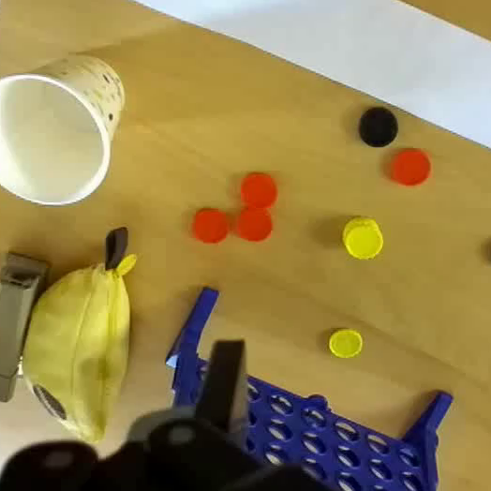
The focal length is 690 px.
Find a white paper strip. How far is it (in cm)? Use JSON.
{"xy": [452, 79], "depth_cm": 53.4}
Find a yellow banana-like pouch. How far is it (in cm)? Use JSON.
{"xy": [81, 351], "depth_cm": 62.8}
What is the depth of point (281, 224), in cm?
60.7
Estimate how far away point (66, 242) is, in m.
0.622
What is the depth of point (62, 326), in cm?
61.8
